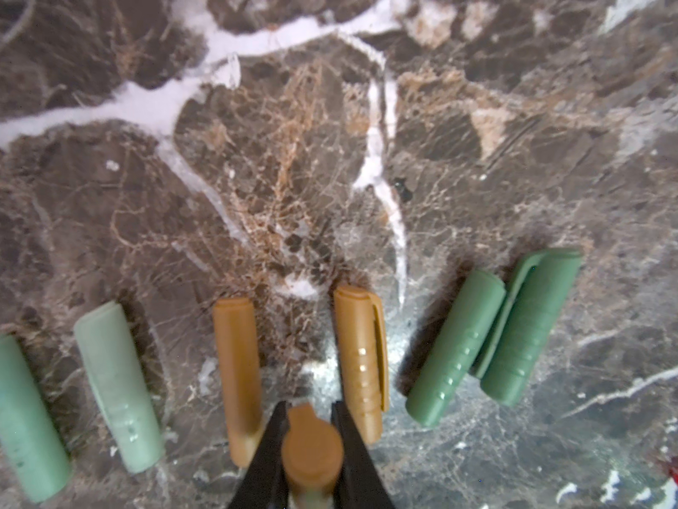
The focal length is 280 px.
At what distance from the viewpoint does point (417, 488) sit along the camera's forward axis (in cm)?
13.8

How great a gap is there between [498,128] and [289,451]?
108 millimetres

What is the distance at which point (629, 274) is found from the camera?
0.125m

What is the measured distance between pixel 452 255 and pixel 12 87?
14.2 cm

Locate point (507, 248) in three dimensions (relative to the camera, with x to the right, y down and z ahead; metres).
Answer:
(0.061, -0.002, 0.111)

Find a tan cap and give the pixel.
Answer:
(311, 444)

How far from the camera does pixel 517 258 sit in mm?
113

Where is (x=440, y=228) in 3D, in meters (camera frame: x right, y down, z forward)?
(0.035, -0.009, 0.104)

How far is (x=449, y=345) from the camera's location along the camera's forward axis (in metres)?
0.107

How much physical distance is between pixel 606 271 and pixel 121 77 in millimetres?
179

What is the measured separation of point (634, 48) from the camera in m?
0.100

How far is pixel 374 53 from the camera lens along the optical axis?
0.085m

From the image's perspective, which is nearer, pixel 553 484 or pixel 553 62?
pixel 553 62

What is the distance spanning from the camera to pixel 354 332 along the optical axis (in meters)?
0.096

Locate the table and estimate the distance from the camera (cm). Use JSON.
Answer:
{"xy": [485, 132], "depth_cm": 9.8}

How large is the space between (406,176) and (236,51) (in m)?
0.062

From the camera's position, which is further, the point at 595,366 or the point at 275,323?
the point at 595,366

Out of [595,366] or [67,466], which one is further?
[595,366]

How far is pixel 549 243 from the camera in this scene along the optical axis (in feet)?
0.374
